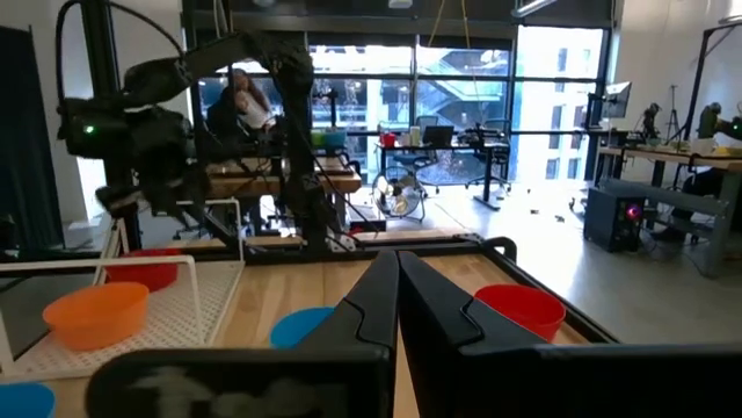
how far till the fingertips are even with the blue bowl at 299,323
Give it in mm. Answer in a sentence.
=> Projected onto the approach axis, the distance from the fingertips to the blue bowl at 299,323 comes to 306 millimetres.
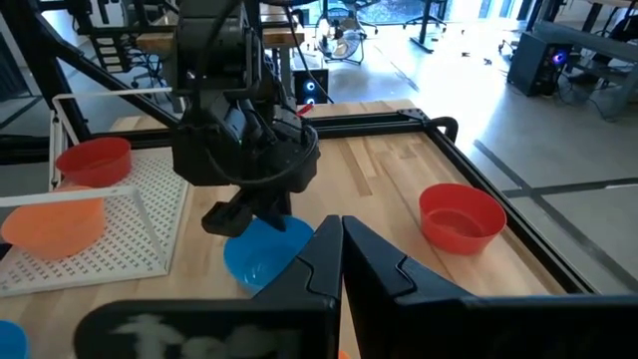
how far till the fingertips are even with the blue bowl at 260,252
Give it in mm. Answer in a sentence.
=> Projected onto the approach axis, the distance from the fingertips to the blue bowl at 260,252 comes to 280 millimetres.
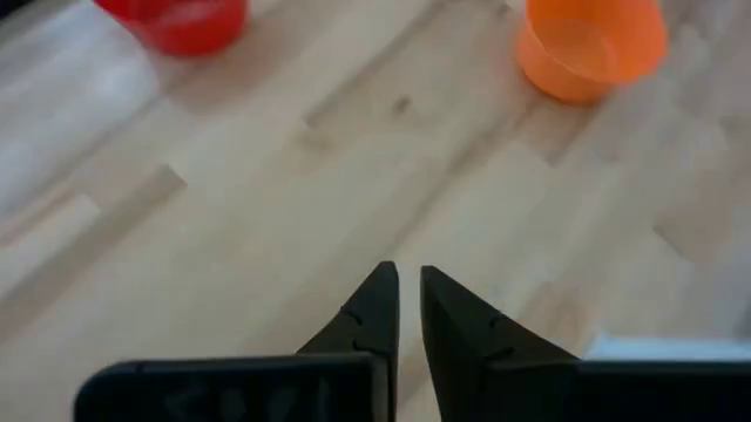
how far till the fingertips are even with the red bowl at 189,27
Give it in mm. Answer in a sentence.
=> Projected onto the approach axis, the distance from the fingertips to the red bowl at 189,27 comes to 211 millimetres.
